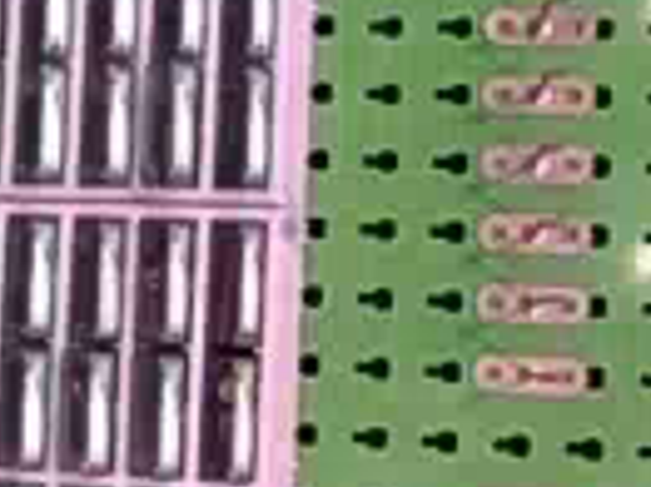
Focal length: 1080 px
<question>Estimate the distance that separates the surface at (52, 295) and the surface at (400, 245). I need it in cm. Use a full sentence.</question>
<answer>The estimated distance from the surface at (400, 245) to the surface at (52, 295) is 26.2 cm.</answer>
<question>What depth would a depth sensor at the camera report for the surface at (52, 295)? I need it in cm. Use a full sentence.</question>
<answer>From where the picture was taken, the surface at (52, 295) is about 63.5 cm away.</answer>
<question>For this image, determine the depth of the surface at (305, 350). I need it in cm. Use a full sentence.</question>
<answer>Looking through the camera, the surface at (305, 350) is about 77.4 cm away.</answer>
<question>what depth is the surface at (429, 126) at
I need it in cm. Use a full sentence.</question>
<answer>The surface at (429, 126) sits 78.7 cm from the camera.</answer>
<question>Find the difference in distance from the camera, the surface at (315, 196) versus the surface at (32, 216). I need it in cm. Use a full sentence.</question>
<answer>The additional distance from the camera to the surface at (315, 196), beyond the surface at (32, 216), is 14.4 cm.</answer>
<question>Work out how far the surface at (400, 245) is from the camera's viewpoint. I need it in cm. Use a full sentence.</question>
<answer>From the viewpoint of this photo, the surface at (400, 245) is 77.9 cm away.</answer>
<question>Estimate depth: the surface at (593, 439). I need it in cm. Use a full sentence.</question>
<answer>Along the camera's viewing axis, the surface at (593, 439) is 75.4 cm out.</answer>
